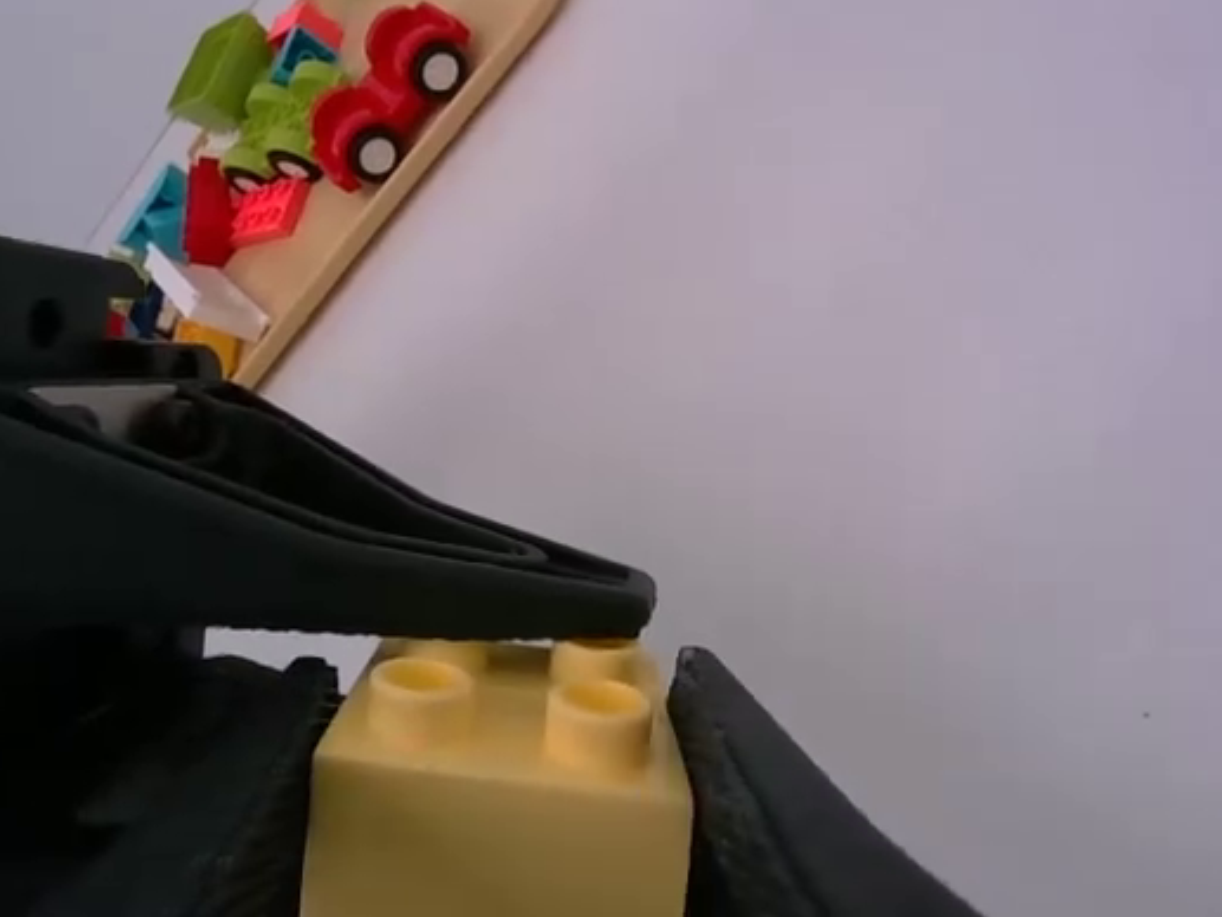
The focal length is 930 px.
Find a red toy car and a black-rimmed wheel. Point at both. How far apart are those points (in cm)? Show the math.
Red toy car: pixel (365, 119), depth ≈ 42.6 cm
Black-rimmed wheel: pixel (438, 69), depth ≈ 42.3 cm
Offset across the image ≈ 4.0 cm
Depth offset = 42.6 - 42.3 = 0.3 cm
Total distance = √(offset across the image² + depth offset²) = √(4.0² + 0.3²) = 4.0 cm
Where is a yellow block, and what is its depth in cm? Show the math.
Pixel: (497, 781)
Edges: (313, 781), (686, 781)
Apparent size = 686 - 313 = 373 px
True size ≈ 3.1 cm
Distance from the camera = focal length × true size / apparent size = 930 × 3.1 / 373 = 7.7 cm
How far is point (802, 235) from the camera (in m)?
0.266
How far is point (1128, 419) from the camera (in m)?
0.190
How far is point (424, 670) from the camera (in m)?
0.086
